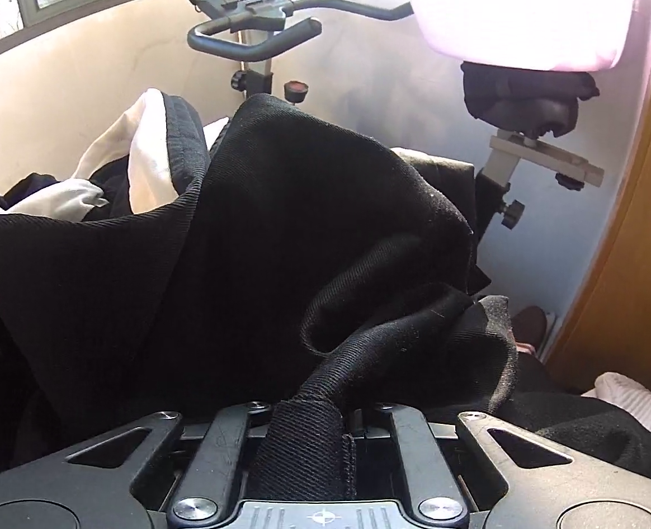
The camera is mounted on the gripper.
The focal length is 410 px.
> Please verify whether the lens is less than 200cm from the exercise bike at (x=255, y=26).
yep
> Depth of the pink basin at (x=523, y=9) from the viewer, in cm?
40.1cm or so.
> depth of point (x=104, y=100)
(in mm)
The camera is 941mm from point (x=104, y=100).
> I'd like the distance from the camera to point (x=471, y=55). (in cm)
Somewhere near 50.4cm.
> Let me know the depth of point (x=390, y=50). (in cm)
It's roughly 95.4cm from the lens.
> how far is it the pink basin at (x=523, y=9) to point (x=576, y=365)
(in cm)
They're about 43.0cm apart.
